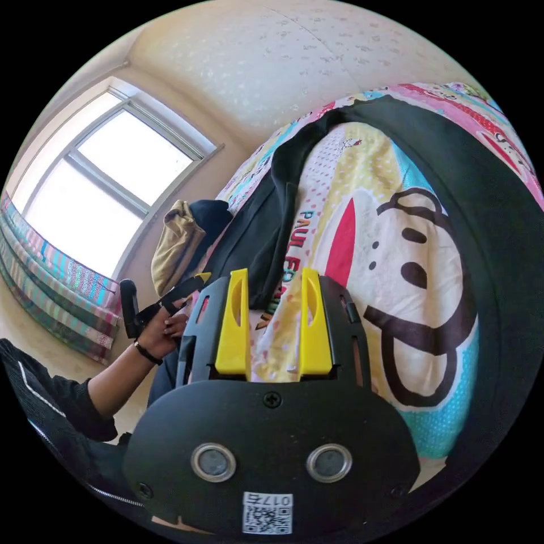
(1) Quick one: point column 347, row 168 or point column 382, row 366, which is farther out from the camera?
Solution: point column 347, row 168
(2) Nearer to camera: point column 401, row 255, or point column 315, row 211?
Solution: point column 401, row 255
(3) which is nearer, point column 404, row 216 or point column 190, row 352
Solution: point column 190, row 352
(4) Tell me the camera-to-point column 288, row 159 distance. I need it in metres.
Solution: 0.388
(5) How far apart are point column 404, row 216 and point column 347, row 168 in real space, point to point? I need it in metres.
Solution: 0.175
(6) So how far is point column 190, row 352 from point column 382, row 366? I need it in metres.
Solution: 0.123
